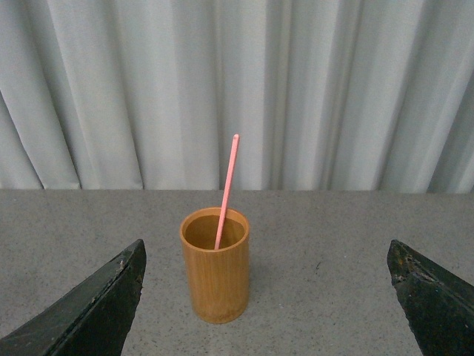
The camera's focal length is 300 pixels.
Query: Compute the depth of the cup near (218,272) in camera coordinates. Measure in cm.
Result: 33.0 cm
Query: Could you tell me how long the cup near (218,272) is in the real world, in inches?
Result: 5.8 in
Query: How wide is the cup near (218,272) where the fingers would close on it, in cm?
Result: 7.5 cm
